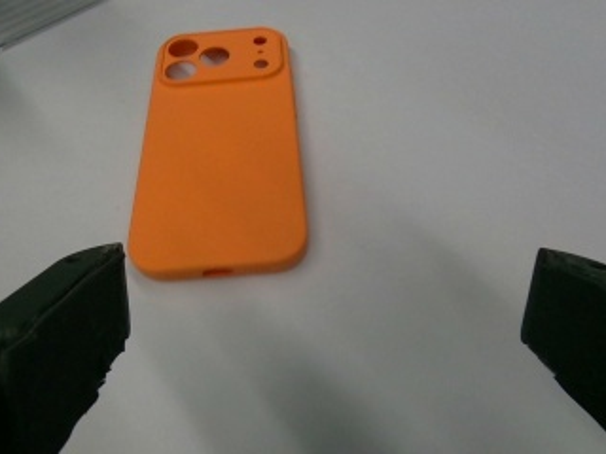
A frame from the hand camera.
Comparing the surface at (31, 369) with the case at (220, 157), the object at greater depth is the case at (220, 157).
The surface at (523, 386) has a depth from the camera of 15 cm.
The scene depth at the surface at (485, 280) is 17 cm.
The scene depth at the surface at (385, 101) is 22 cm.
Measured in 3D, the distance from the surface at (523, 386) to the case at (220, 157) is 15 cm.
In this image, the depth of the surface at (196, 246) is roughly 17 cm.
From where the picture was taken, the surface at (271, 271) is about 17 cm away.
